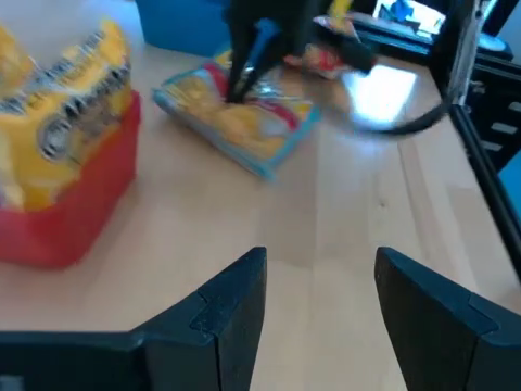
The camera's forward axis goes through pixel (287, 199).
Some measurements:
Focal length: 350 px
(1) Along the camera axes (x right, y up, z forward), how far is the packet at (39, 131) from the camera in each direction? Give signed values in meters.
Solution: [-0.121, 0.033, 0.170]
